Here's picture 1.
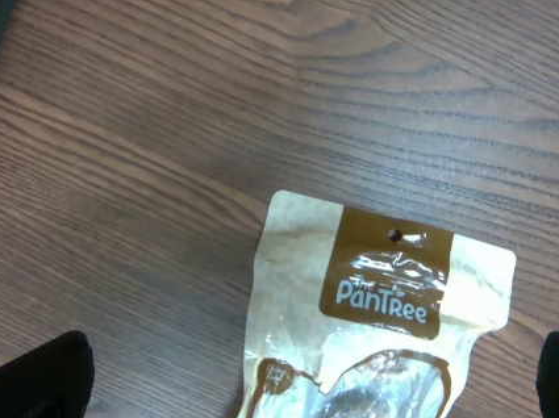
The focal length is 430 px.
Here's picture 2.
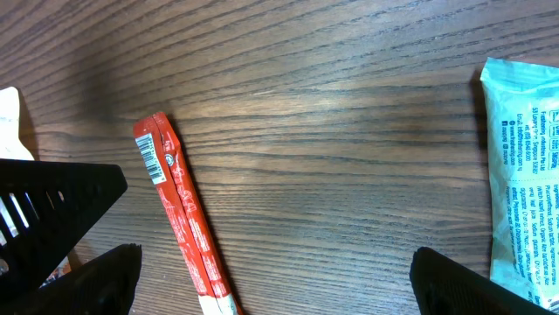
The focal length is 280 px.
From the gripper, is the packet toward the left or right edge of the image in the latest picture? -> right
